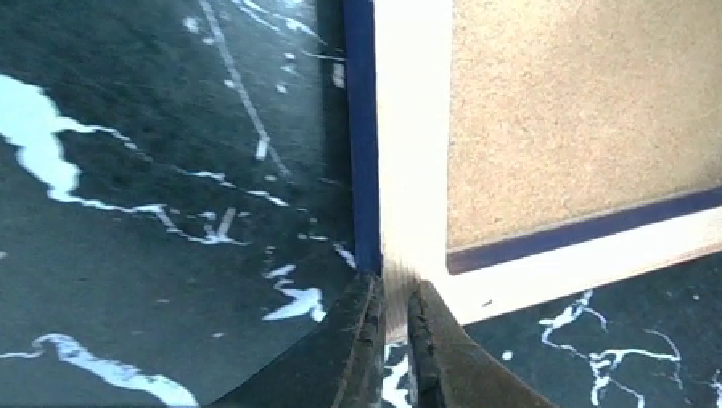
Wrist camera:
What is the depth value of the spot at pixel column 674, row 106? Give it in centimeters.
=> I'd say 16.6 centimeters.
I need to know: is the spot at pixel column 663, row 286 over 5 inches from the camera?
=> Yes
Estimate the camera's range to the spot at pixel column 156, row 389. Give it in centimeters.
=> Roughly 16.2 centimeters from the viewpoint.
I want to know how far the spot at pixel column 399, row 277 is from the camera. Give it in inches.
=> Maybe 6.0 inches.
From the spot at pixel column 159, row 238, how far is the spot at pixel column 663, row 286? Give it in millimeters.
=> ~151 millimeters
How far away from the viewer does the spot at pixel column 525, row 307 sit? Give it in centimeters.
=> Roughly 17.7 centimeters.
